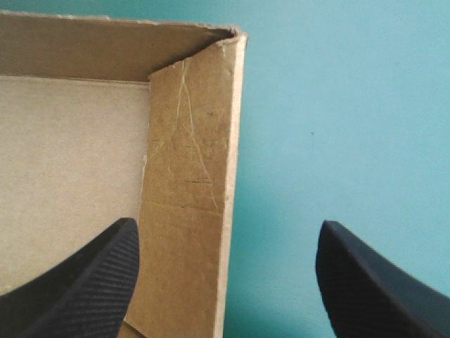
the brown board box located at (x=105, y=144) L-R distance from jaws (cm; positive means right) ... -9.6
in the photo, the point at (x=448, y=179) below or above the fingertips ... above
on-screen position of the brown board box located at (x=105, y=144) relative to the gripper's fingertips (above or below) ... above
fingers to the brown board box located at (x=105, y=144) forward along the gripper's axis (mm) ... 159
